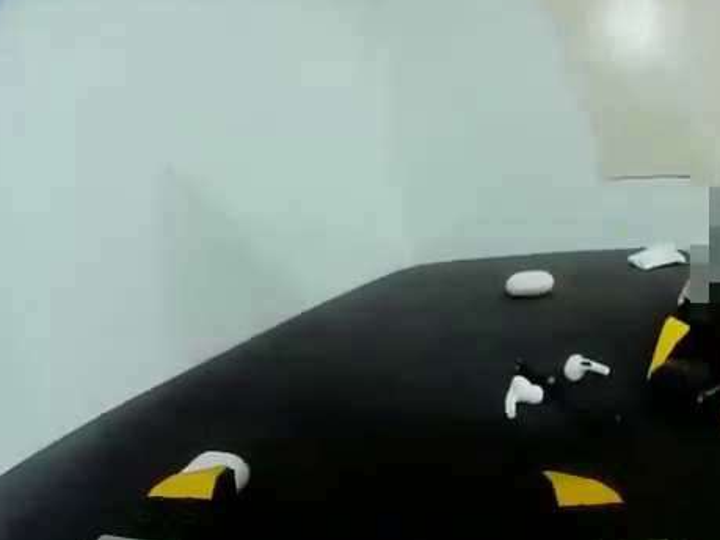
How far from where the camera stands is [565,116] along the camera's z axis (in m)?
0.54

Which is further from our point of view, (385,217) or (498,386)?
(385,217)

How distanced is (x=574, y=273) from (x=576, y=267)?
0.04 m

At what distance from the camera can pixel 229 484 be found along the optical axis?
0.07 m

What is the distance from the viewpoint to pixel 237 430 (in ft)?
0.74

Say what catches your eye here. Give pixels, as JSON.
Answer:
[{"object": "white case", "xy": [240, 471]}]

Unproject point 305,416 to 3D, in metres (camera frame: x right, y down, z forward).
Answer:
(-0.043, 0.107, 0.228)

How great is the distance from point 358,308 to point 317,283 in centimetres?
12.9

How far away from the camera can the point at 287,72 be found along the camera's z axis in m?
0.59

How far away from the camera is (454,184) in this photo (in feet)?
2.40

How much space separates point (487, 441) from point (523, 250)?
0.61 m

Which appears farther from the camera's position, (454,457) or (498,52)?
(498,52)

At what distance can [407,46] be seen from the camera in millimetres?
701

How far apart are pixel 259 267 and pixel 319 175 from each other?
224 mm

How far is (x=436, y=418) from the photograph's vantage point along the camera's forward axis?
0.19m

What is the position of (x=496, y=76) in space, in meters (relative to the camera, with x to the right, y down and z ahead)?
(0.282, -0.441, 0.600)

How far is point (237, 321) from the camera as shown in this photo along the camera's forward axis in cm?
50.7

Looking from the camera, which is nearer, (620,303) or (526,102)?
(620,303)
